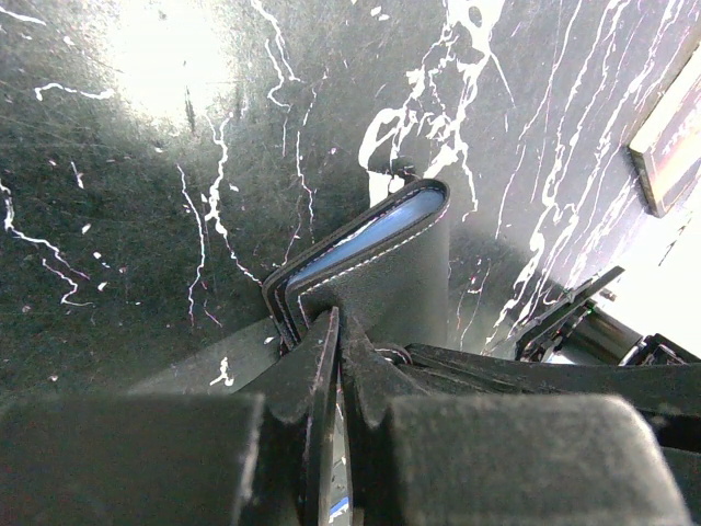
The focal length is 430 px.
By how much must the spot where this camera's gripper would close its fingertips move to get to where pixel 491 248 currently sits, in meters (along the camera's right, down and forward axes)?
(0.084, -0.029, 0.089)

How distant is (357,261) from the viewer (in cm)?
13.9

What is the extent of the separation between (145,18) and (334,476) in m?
0.273

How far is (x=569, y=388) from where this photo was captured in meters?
0.136

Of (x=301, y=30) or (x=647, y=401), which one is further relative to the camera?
(x=647, y=401)

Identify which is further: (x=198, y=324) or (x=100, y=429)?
(x=198, y=324)

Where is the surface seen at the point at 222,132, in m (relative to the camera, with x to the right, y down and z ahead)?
(-0.029, -0.033, 0.105)

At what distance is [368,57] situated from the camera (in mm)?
120

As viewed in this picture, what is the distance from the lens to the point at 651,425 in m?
0.125

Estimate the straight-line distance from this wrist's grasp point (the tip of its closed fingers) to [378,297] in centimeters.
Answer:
1.7

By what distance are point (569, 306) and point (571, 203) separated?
18.2 centimetres

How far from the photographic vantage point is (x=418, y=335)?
188 mm

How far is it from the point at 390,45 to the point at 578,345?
403 millimetres

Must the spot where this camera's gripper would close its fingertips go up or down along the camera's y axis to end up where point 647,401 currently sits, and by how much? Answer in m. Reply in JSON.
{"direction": "down", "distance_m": 0.021}

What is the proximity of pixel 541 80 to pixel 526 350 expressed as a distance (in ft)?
0.914

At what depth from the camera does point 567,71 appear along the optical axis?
19.0 centimetres

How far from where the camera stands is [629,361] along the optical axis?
1.295 ft

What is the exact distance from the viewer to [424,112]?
14.6cm

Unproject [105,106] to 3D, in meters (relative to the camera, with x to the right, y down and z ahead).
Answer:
(-0.048, -0.032, 0.086)

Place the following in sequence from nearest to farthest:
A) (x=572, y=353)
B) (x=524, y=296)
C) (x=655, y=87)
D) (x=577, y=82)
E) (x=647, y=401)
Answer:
(x=647, y=401) → (x=577, y=82) → (x=655, y=87) → (x=524, y=296) → (x=572, y=353)

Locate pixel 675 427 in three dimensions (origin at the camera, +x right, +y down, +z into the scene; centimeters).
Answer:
(9.5, 4.6, 12.2)

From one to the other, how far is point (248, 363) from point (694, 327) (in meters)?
0.715

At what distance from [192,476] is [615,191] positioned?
37.4cm

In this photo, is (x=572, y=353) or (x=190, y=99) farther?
(x=572, y=353)

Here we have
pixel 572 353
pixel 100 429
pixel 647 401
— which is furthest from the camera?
pixel 572 353

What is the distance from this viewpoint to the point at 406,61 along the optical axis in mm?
129

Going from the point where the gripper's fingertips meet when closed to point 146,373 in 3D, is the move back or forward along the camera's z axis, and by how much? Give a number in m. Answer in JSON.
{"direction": "back", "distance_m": 0.019}
